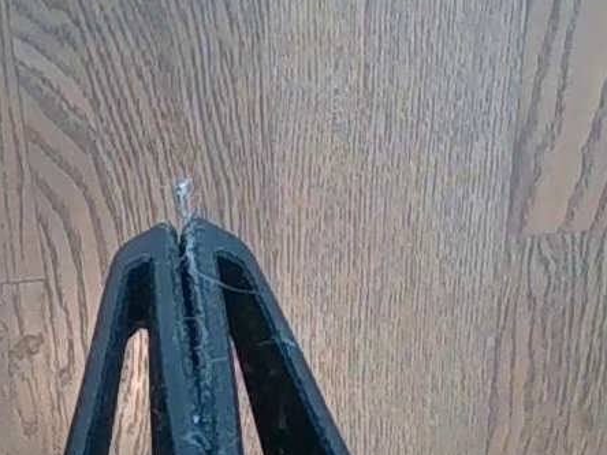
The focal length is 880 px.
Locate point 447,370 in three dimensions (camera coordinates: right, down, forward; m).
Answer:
(0.078, 0.082, 0.520)

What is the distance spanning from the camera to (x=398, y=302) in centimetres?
50.0

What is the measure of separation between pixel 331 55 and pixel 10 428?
273mm

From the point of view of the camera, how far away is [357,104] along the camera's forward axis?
0.460m

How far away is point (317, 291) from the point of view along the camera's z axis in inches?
19.28

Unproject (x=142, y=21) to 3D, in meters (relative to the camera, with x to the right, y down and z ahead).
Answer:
(-0.079, -0.099, 0.426)

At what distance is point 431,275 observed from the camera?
49.9cm

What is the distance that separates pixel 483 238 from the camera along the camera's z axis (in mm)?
497

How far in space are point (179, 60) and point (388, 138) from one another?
0.372 feet

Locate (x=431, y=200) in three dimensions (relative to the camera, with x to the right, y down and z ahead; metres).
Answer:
(0.063, -0.013, 0.484)

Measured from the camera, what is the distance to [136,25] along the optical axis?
0.426m

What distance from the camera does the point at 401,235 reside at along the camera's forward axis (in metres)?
0.487

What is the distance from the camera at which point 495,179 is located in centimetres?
48.7

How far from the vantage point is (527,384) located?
20.96 inches
